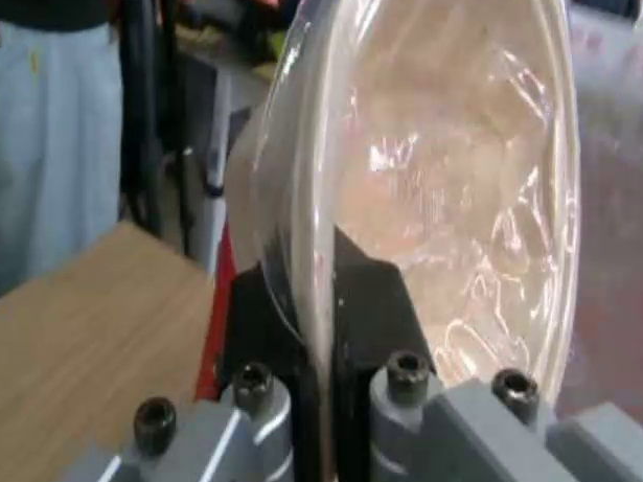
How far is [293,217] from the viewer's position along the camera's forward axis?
11.3 centimetres

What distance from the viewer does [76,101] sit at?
2.273 ft

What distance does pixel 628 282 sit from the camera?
0.333m

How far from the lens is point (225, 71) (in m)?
1.322

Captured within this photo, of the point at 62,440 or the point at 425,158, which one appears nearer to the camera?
the point at 425,158

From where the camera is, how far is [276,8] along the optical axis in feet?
4.244

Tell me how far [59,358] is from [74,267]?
10.7cm

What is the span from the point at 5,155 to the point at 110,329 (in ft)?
1.093

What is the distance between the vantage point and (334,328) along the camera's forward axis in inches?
4.45

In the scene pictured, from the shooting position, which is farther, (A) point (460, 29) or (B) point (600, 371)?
(B) point (600, 371)

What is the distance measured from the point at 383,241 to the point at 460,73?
0.052 meters

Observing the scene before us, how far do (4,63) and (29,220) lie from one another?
184 millimetres

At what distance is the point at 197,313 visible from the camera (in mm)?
518

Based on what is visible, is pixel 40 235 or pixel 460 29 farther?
pixel 40 235

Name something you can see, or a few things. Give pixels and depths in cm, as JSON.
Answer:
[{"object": "bowl", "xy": [441, 152], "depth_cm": 19.2}]

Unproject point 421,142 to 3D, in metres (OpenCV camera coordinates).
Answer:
(0.035, -0.026, 0.188)

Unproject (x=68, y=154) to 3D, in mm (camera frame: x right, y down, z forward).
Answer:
(-374, -95, 712)

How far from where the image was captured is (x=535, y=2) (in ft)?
0.590
